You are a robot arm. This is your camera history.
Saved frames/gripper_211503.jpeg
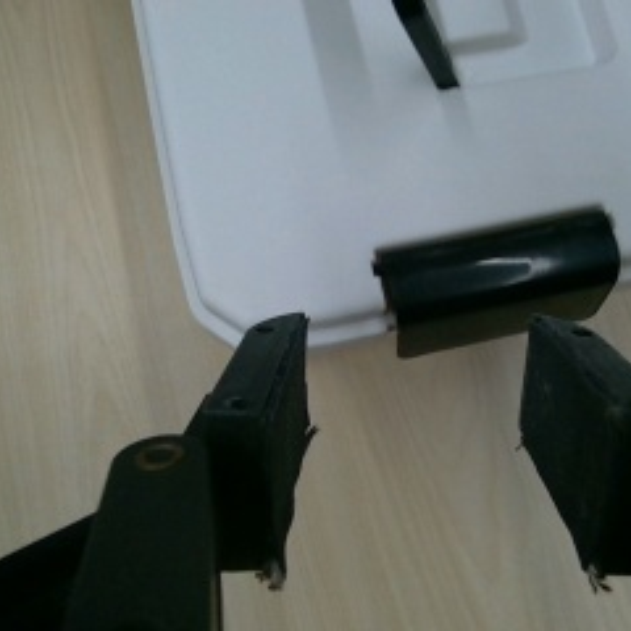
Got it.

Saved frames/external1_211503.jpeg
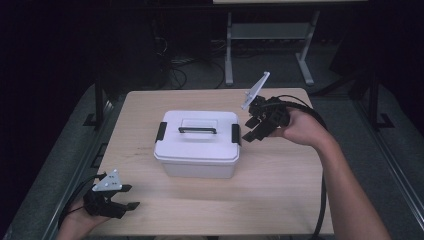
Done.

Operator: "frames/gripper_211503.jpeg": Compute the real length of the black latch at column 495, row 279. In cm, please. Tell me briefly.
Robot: About 6.8 centimeters, I think.
